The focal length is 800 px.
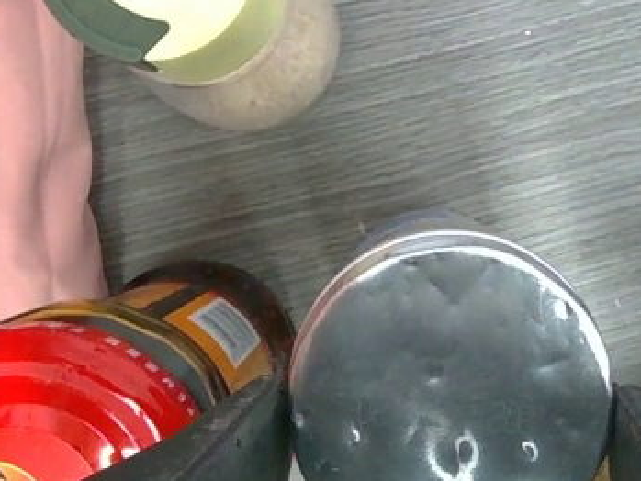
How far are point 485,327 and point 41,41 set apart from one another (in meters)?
0.170

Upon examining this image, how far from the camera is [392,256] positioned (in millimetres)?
127

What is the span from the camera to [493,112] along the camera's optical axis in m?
0.272

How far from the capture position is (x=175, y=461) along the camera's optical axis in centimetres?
10.2

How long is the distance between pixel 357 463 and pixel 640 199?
0.596 ft

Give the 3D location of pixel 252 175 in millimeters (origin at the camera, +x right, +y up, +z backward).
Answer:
(-22, 22, -284)

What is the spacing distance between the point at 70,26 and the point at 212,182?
4.36 inches

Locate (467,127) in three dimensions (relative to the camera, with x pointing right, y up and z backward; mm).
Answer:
(51, 39, -274)

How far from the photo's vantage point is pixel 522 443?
125 mm

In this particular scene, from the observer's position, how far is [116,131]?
0.944 feet

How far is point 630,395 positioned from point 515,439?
2.0 centimetres

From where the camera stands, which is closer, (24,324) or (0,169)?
(24,324)

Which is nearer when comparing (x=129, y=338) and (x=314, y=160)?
(x=129, y=338)

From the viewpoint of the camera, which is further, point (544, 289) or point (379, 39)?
point (379, 39)

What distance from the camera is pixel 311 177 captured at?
281mm

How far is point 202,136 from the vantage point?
0.285m

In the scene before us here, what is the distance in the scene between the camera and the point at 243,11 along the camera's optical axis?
17.7cm

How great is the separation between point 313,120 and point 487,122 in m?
0.060

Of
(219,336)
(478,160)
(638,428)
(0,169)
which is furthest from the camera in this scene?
(478,160)

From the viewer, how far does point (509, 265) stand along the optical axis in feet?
0.406

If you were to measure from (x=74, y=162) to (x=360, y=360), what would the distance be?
6.45 inches

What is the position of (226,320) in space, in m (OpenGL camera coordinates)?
(-0.025, -0.022, -0.225)

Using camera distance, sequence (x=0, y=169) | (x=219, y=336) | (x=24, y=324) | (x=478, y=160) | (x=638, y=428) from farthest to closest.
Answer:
(x=478, y=160)
(x=0, y=169)
(x=219, y=336)
(x=24, y=324)
(x=638, y=428)
